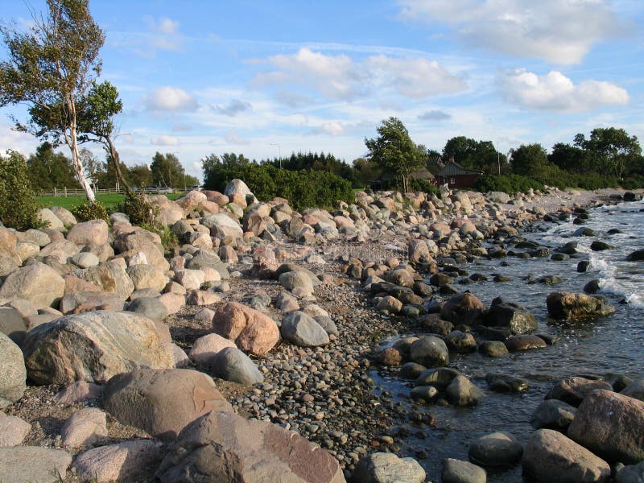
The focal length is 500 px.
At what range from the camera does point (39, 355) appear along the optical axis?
6.19 metres

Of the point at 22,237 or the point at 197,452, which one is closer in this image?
the point at 197,452

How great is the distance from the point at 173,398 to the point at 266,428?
51.8 inches

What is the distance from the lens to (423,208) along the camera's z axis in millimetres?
34500

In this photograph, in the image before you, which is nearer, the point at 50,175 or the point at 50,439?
the point at 50,439

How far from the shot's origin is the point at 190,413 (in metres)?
5.41

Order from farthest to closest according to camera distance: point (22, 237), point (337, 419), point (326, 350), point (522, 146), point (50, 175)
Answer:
point (522, 146)
point (50, 175)
point (22, 237)
point (326, 350)
point (337, 419)

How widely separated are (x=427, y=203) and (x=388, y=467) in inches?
1218

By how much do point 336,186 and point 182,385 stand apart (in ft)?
78.9

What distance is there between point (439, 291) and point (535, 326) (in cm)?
396

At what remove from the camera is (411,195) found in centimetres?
3616

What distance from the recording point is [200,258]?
1420 centimetres

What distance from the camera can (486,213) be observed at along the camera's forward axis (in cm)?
3659

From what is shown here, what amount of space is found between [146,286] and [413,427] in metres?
7.11

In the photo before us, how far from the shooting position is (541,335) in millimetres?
10219

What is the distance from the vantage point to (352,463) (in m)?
5.73

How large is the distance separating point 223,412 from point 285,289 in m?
8.05

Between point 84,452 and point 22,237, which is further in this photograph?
point 22,237

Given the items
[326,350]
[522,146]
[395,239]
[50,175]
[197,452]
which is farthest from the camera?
[522,146]

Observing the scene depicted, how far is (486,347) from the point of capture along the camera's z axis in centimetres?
951

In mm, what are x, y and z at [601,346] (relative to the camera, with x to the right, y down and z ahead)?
(5439, 2042, 9688)

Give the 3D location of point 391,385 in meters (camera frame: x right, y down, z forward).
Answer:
(1.13, 2.33, 8.09)

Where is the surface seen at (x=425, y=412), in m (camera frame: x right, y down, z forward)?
(1.48, 2.45, 7.14)
